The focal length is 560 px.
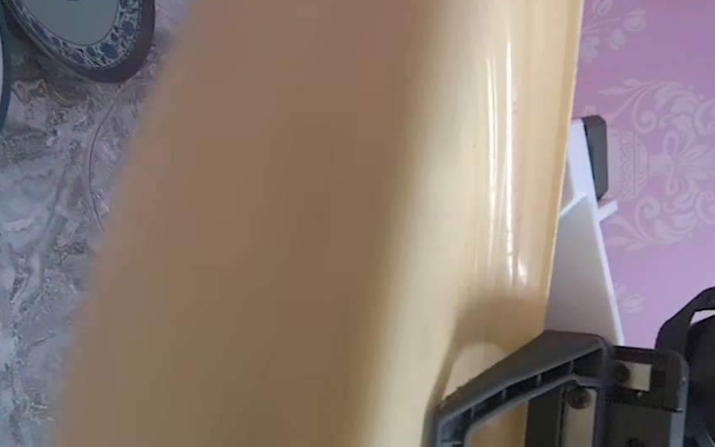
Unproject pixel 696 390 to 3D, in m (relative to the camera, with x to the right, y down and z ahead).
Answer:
(0.147, 0.067, 0.226)

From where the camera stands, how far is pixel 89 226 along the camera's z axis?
417mm

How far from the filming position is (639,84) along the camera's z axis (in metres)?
0.634

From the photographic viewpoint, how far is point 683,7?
0.617 metres

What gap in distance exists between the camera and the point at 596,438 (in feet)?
0.578

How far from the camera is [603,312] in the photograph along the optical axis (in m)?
0.218

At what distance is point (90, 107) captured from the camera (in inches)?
17.04

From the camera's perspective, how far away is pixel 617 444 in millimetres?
182

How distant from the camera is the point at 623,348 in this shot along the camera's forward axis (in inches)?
7.67

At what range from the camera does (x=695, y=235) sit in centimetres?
62.4

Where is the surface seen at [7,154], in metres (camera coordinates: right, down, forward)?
(-0.207, -0.035, 0.365)

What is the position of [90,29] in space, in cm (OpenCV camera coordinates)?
(-18.4, -12.2, 43.6)
